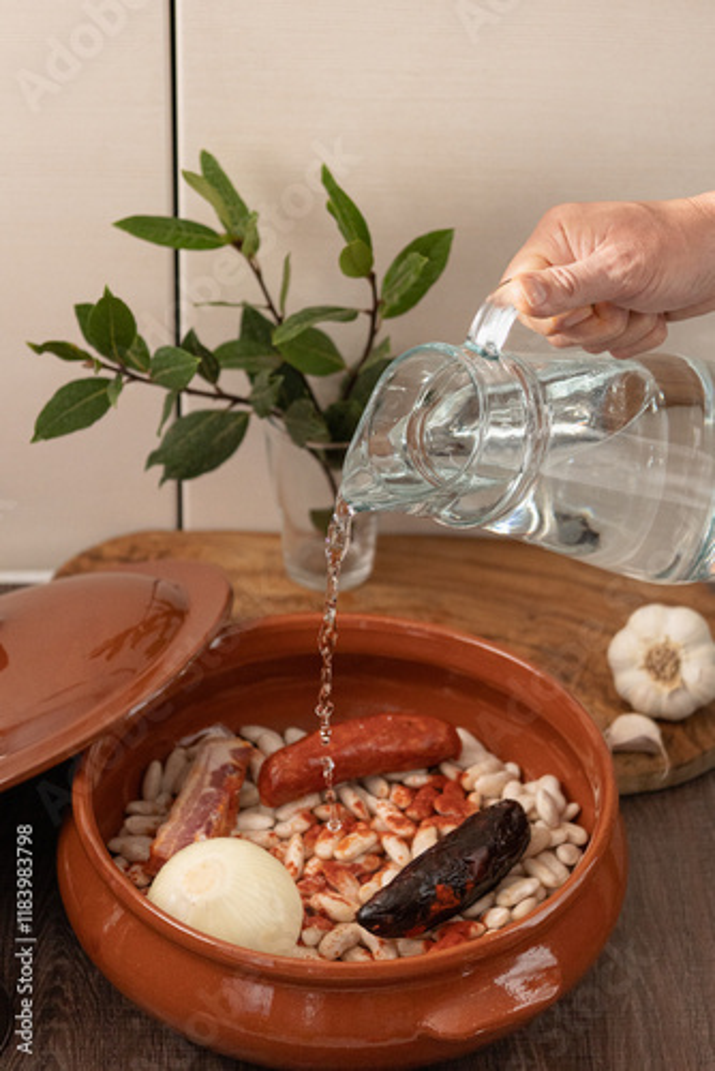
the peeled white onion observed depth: 1.020 meters
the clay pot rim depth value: 0.948 meters
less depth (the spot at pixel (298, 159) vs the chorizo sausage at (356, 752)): The chorizo sausage at (356, 752)
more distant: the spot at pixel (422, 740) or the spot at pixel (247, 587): The spot at pixel (247, 587)
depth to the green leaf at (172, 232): 1.260 meters
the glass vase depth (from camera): 1.386 meters
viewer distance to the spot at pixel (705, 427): 1.098 meters
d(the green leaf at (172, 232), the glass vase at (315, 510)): 0.231 meters
